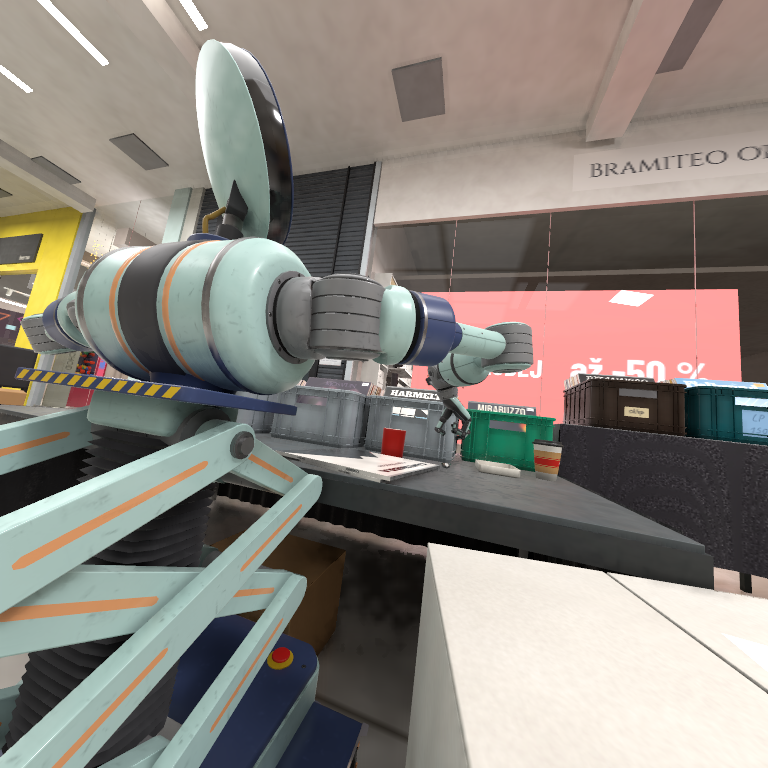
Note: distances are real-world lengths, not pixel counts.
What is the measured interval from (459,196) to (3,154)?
8393mm

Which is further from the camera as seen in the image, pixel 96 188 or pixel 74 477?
pixel 96 188

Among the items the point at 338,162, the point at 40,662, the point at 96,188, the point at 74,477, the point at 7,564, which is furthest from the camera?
the point at 96,188

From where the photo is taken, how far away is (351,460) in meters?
0.689

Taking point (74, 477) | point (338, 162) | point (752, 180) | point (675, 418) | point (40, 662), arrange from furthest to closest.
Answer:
point (338, 162)
point (752, 180)
point (74, 477)
point (675, 418)
point (40, 662)

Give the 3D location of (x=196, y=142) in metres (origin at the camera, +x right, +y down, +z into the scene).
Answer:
(-3.158, -4.068, 4.810)

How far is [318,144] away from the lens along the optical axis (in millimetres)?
4565

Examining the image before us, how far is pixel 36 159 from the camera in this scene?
5.601 meters

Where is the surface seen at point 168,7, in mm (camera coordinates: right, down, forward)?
(-2385, -4167, 3161)

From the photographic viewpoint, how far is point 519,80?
3.423m

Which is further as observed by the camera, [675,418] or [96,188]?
[96,188]

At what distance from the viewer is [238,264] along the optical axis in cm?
32.3

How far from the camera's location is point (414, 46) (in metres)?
3.239

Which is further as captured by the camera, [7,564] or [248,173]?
[248,173]

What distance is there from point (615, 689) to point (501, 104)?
210.88 inches

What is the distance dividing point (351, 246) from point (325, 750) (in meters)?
5.069

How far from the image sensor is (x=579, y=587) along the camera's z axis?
349 millimetres

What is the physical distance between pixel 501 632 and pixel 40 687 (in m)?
0.488

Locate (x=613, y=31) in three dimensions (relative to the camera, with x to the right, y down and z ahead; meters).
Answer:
(2.351, -3.610, 2.925)

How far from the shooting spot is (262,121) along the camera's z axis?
372 millimetres

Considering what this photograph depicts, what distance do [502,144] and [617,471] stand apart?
16.161 ft

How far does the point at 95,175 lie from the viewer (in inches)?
230.94

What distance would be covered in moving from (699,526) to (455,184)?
4.741m
